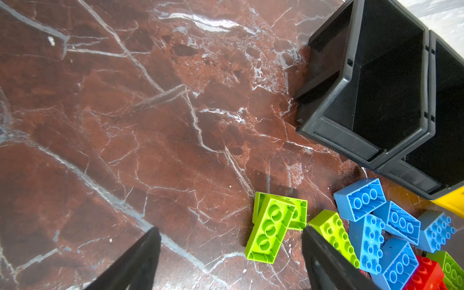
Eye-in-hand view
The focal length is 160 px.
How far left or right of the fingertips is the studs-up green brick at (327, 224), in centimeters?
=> Right: 11.4 centimetres
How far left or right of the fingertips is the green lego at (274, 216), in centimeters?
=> Right: 4.6 centimetres
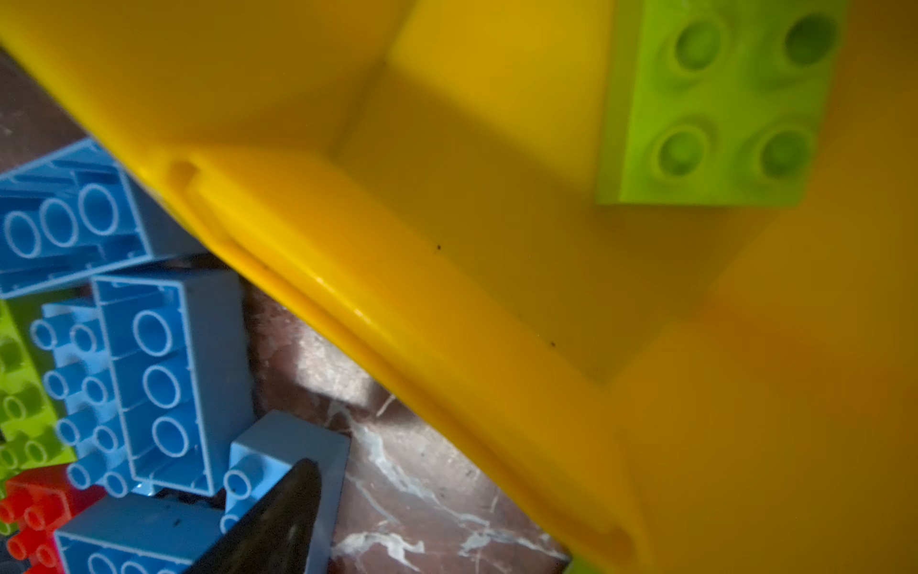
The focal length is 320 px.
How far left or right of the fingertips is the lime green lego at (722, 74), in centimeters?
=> Right: 5.0 centimetres
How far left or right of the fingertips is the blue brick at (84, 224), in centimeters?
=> Left: 10.6 centimetres
